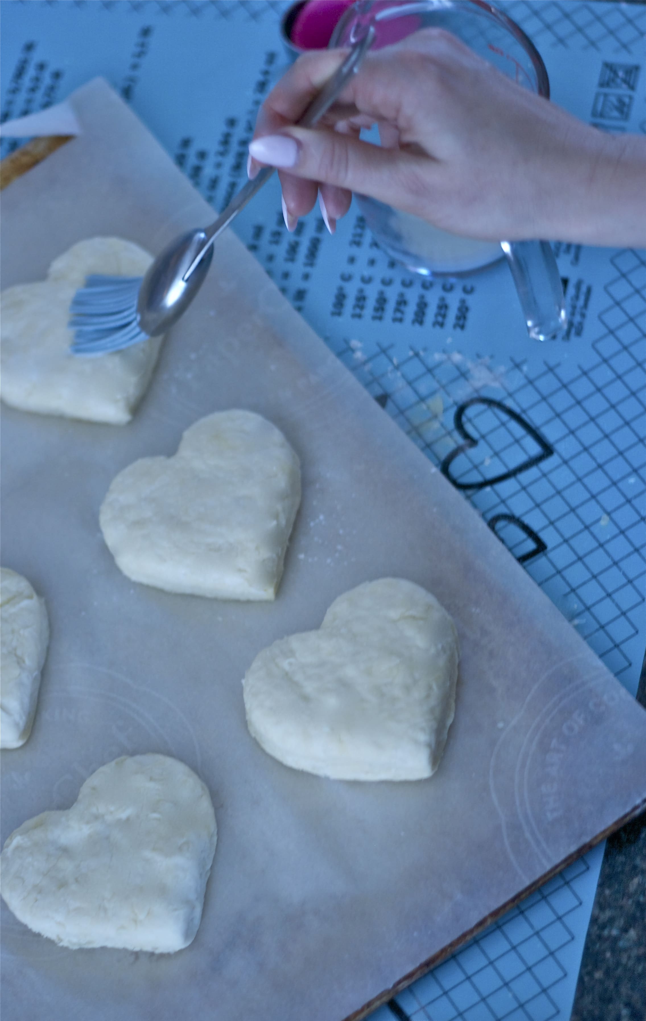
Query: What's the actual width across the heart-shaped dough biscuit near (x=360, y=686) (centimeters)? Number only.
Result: 8.0
